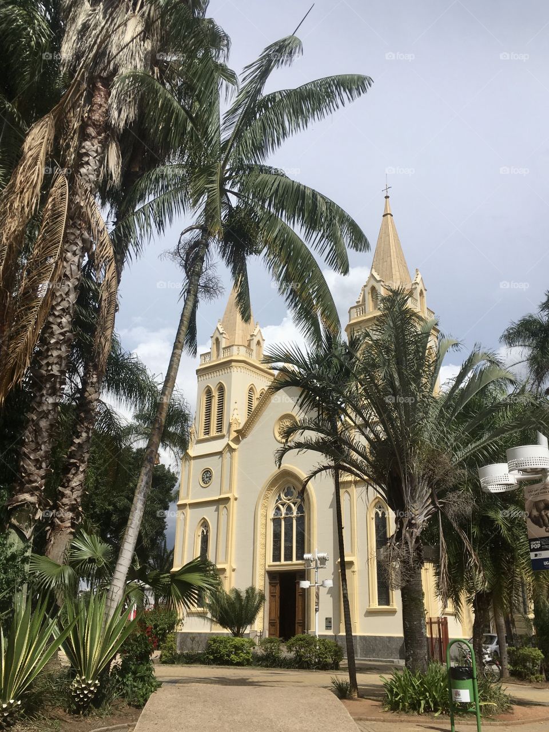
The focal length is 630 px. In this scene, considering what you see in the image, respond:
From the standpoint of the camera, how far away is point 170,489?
4500 centimetres

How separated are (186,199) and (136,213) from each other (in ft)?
3.29

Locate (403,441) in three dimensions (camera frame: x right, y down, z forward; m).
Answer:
(2.45, 1.43, 11.98)

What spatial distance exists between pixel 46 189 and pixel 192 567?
7881 millimetres

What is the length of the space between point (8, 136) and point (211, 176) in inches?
154

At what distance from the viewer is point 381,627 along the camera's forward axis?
2520 cm

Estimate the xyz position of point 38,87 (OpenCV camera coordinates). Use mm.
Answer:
(-4799, -5660, 12828)

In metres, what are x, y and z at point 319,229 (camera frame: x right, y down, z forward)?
(0.90, -2.73, 12.62)

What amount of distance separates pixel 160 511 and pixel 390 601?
58.7ft

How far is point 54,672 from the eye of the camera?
8633mm

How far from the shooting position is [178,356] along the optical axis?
11.8 metres

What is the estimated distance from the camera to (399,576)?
11477 millimetres

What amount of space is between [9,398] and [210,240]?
16.2 feet

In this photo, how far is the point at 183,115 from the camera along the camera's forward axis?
11797 mm

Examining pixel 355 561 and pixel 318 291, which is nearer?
pixel 318 291

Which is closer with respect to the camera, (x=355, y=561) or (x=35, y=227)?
(x=35, y=227)

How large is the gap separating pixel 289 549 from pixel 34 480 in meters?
21.9

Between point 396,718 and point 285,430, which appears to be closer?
point 396,718

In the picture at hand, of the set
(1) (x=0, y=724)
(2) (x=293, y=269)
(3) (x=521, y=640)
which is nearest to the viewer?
(1) (x=0, y=724)

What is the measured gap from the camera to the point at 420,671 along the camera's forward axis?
37.1 ft

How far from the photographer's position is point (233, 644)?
23.1 m

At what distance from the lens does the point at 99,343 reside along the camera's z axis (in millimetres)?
10922

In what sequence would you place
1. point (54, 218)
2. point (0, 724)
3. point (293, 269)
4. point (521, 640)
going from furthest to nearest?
point (521, 640)
point (293, 269)
point (54, 218)
point (0, 724)
